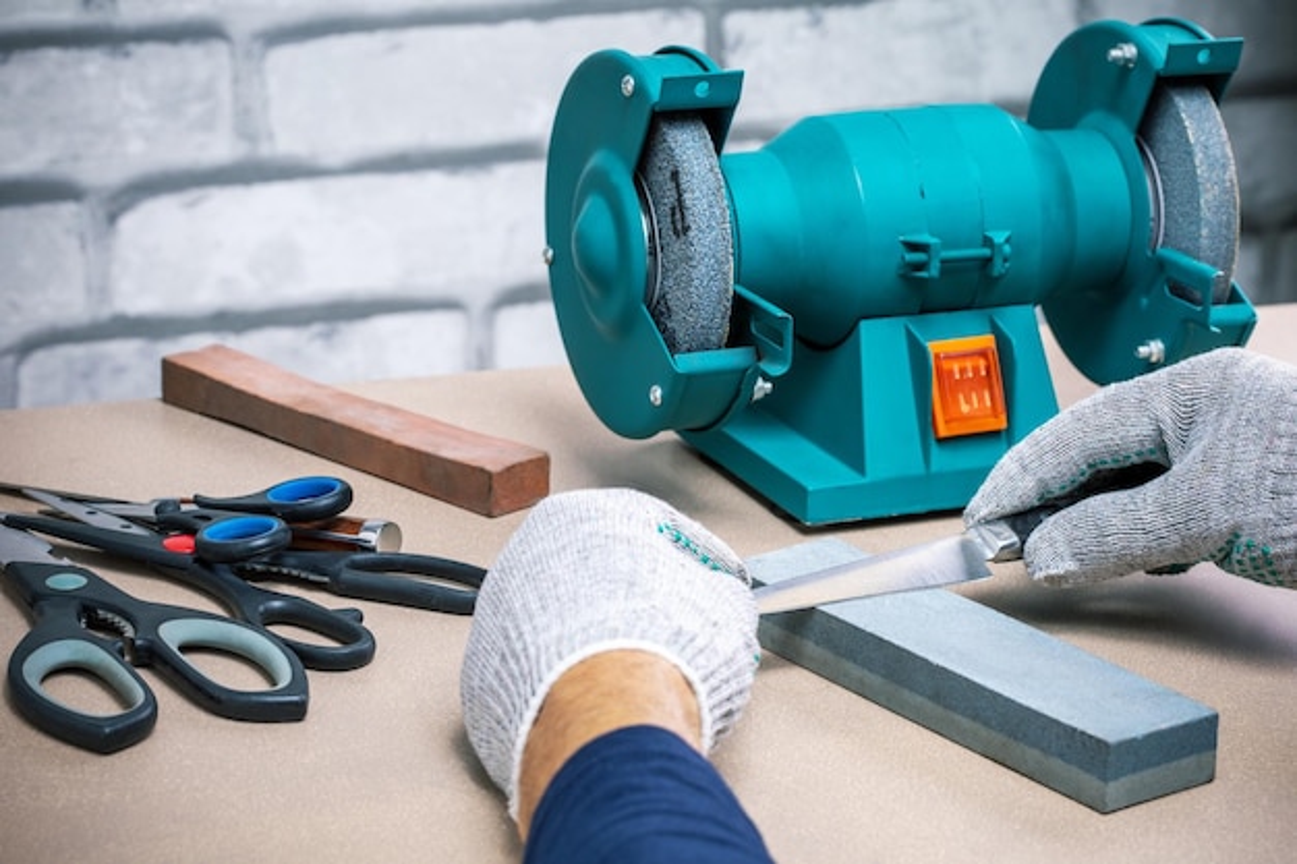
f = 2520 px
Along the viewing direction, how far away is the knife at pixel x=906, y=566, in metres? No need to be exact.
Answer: Somewhere near 0.96 metres.
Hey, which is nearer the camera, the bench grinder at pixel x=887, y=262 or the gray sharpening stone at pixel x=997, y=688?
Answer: The gray sharpening stone, it seems.
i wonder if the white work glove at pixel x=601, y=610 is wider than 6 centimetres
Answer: yes
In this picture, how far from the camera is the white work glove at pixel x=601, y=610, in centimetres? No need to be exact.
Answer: 82 centimetres from the camera.
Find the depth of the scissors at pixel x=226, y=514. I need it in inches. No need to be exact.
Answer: I'd say 41 inches.
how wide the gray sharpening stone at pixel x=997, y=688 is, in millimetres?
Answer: My estimate is 46 millimetres.
